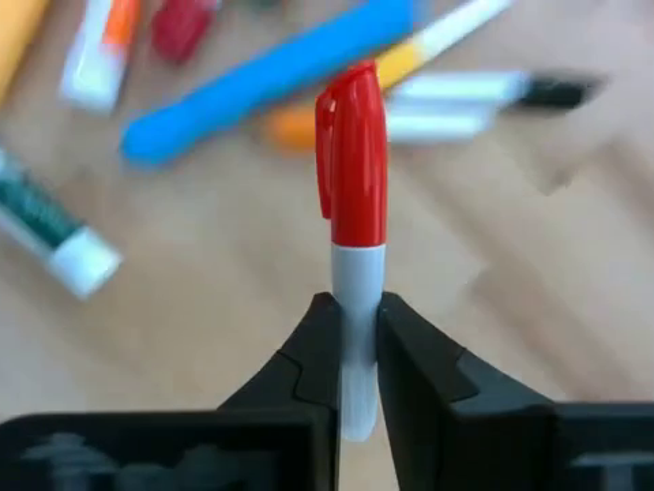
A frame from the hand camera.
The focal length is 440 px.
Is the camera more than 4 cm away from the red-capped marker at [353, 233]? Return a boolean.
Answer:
True
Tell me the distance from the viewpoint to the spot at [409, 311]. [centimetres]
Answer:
9.8 cm.
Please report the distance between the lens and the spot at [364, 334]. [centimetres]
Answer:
9.8 cm.
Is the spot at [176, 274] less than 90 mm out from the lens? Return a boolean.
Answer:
False
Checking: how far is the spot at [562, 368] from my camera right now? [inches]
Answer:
7.8 in.
